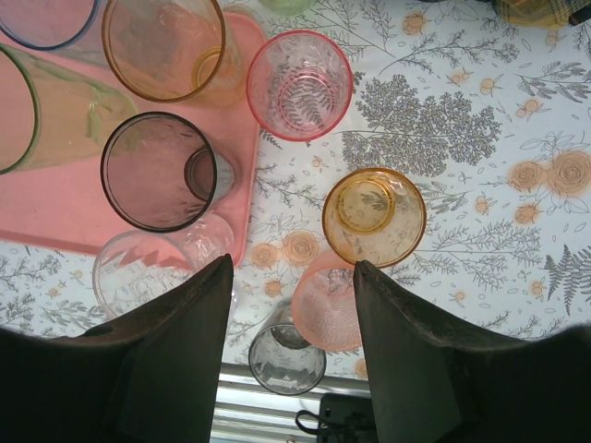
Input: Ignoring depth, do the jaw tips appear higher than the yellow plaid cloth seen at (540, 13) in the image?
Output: No.
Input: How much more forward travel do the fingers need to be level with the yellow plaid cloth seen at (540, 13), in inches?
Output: The yellow plaid cloth seen at (540, 13) is 9.2 in ahead.
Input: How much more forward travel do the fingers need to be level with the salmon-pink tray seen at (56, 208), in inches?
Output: The salmon-pink tray seen at (56, 208) is 7.6 in ahead.
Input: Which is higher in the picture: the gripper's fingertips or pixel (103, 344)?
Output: In the picture, the gripper's fingertips appear higher than pixel (103, 344).
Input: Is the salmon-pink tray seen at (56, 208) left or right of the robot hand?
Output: My answer: left.
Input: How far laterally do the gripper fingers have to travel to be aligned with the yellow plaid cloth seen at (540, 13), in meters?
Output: 0.196 m right, more or less.
